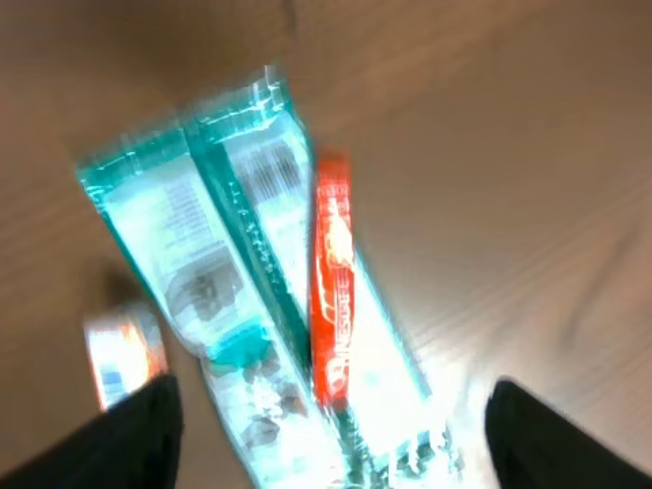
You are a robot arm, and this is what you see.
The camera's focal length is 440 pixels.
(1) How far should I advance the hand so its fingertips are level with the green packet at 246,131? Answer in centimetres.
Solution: That'd be 20.4 centimetres.
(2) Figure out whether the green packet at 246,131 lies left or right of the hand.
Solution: From what I can see, left.
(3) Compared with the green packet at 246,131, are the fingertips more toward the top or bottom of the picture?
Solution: The fingertips are nearer the bottom of the picture than the green packet at 246,131.
